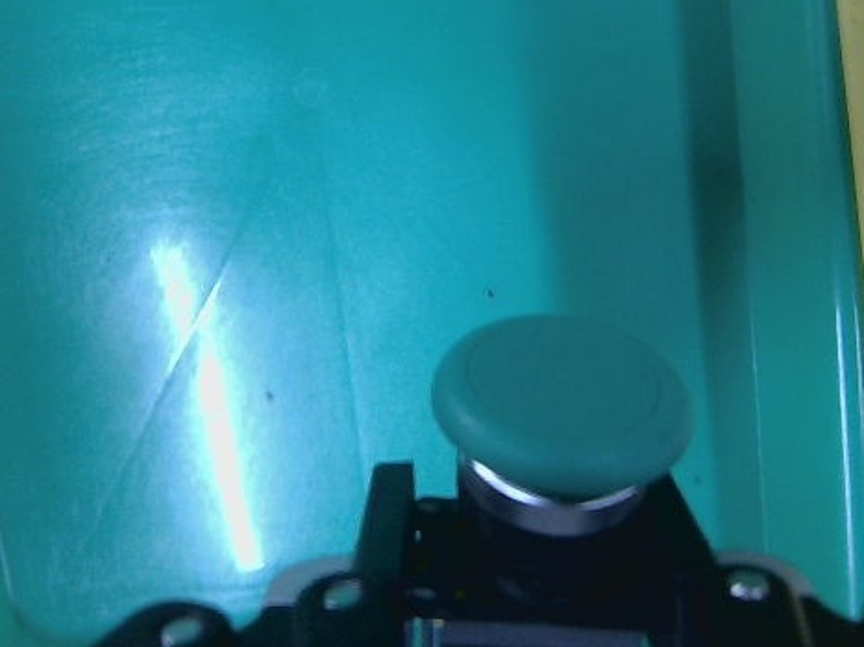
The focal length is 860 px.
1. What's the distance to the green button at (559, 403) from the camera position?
13.2cm
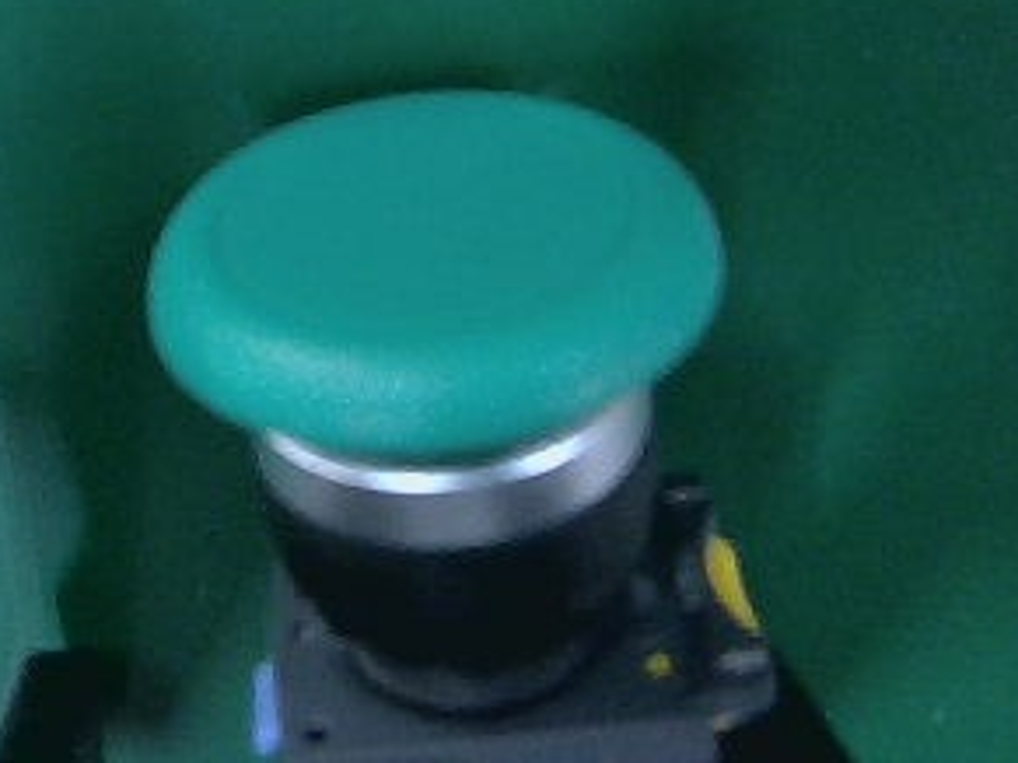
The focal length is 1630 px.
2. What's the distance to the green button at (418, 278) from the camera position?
11.3cm
